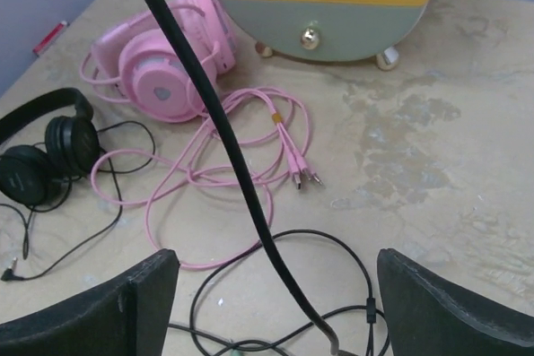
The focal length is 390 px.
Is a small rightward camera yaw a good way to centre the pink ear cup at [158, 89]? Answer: no
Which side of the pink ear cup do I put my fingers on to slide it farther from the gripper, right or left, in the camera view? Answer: right
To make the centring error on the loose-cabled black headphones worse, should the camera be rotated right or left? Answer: right
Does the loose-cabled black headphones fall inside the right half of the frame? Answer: no
